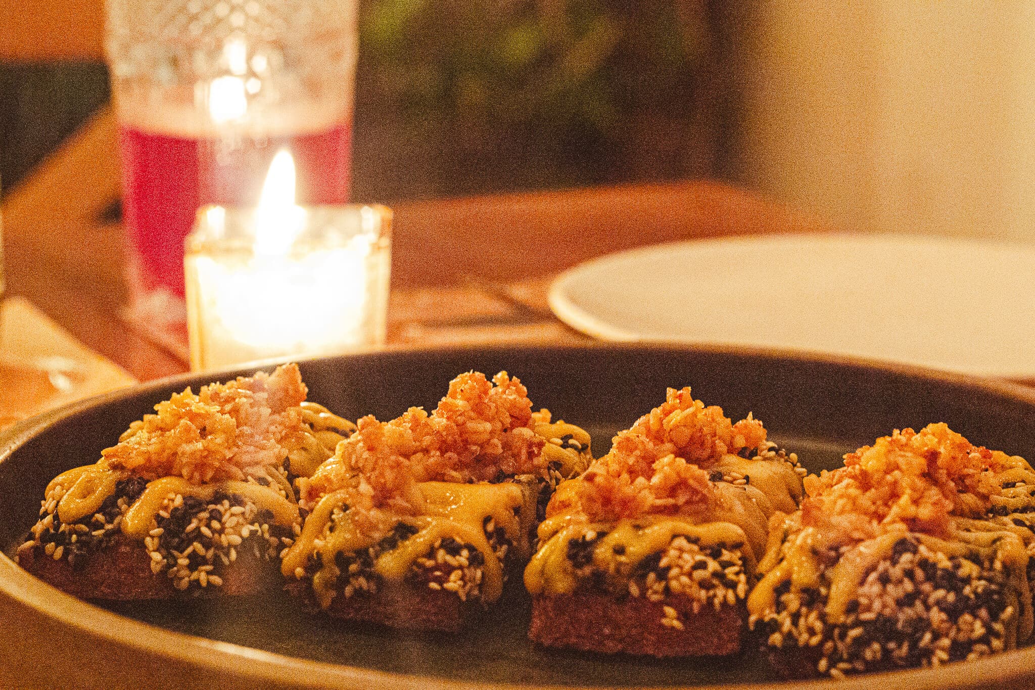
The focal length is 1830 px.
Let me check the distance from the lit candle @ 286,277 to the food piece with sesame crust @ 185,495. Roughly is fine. roughly 12 cm
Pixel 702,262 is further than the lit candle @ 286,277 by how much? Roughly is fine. 14 cm.
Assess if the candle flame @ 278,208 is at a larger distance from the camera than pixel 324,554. yes
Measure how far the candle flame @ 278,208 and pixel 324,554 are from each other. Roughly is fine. They're about 16 cm apart.
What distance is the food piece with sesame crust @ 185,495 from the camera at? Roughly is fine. Roughly 36 cm from the viewpoint.
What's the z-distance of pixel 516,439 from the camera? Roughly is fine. 38 cm, roughly.
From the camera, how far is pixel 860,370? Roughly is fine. It's roughly 40 cm from the lens.
